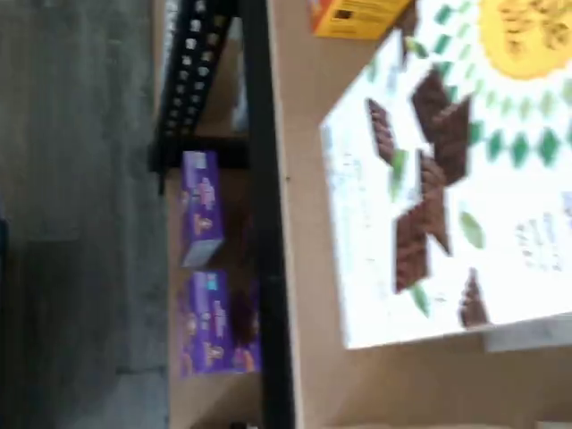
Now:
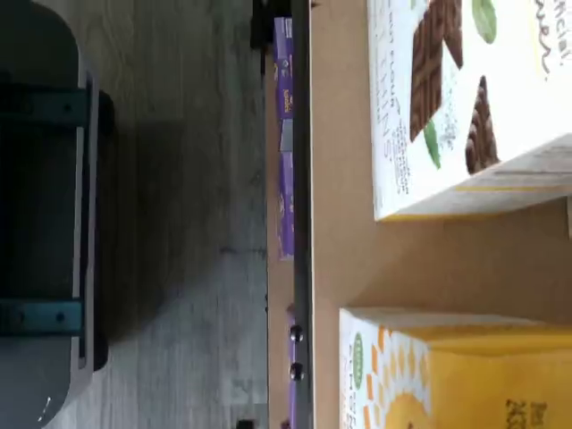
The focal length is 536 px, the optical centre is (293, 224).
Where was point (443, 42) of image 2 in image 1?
[429, 235]
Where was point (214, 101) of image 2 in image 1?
[112, 220]
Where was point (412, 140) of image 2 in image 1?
[396, 293]
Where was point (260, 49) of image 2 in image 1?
[157, 172]
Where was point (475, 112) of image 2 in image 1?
[468, 289]
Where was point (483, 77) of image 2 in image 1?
[472, 267]
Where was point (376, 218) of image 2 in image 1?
[348, 346]
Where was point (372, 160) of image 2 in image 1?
[341, 300]
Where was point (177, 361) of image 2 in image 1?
out of view
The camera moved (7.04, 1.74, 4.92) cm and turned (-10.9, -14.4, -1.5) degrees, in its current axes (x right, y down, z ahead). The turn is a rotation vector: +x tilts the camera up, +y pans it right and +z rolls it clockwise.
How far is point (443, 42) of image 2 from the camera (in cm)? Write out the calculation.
Same point in image 1: (429, 235)
Lens distortion: small
Without the rotation = (429, 235) rotated by (10.9, 14.4, 1.5) degrees = (590, 133)
Shift in x = 590 − 443 = 147 px
Pixels from centre = 590 − 293 = 297 px
Depth = (focal length × move right − pixels from centre × move ahead) ÷ shift = (536 × 7.04 − 297 × 4.92) ÷ 147 = (3773.44 − 1461.24) ÷ 147 = 2312.2 ÷ 147 = 15.7 cm
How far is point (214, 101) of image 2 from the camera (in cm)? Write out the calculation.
Same point in image 1: (112, 220)
Lens distortion: small
Without the rotation = (112, 220) rotated by (10.9, 14.4, 1.5) degrees = (253, 116)
Shift in x = 253 − 214 = 39 px
Pixels from centre = 253 − 293 = -40 px
Depth = (focal length × move right − pixels from centre × move ahead) ÷ shift = (536 × 7.04 − (-40) × 4.92) ÷ 39 = (3773.44 − (-196.8)) ÷ 39 = 3970.24 ÷ 39 = 101.8 cm
